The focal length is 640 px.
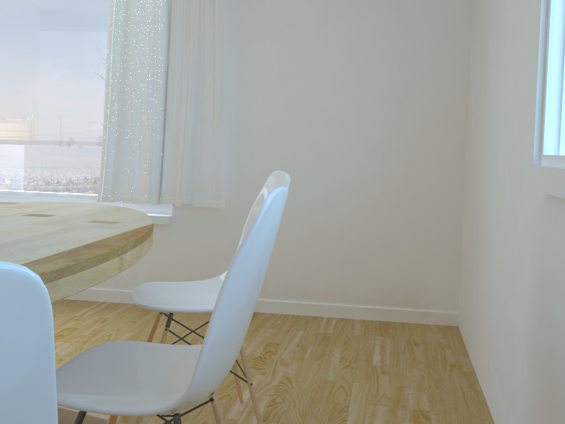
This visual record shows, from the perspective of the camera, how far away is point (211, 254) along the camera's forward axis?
3.85 meters

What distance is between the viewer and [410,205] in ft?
11.9

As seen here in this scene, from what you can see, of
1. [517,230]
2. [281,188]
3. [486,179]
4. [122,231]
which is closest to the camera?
[281,188]

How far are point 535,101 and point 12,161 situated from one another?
11.2 ft

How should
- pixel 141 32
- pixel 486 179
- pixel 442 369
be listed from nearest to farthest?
pixel 486 179 < pixel 442 369 < pixel 141 32

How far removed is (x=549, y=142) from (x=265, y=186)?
1.07 metres

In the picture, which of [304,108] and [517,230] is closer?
[517,230]

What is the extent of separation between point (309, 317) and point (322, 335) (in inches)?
13.8

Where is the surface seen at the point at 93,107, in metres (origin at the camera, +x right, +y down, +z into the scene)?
(-1.17, -0.65, 3.98)

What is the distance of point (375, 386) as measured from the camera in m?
2.70

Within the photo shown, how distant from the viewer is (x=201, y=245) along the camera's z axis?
385 cm

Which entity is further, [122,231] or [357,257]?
[357,257]

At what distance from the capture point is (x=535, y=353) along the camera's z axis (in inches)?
69.4

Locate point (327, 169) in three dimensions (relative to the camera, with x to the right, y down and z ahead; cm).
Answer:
(26, -24, 368)

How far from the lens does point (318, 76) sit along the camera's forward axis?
3.63 meters

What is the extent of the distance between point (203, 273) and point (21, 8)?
2.01m

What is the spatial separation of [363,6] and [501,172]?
1.61 meters

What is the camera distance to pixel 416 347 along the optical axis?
3235 mm

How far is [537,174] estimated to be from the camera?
159 cm

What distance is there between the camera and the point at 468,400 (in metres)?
2.57

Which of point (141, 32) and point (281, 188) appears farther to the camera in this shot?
point (141, 32)

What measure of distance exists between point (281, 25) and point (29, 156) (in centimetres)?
179

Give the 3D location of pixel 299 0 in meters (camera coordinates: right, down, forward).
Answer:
(0.10, -1.22, 3.61)
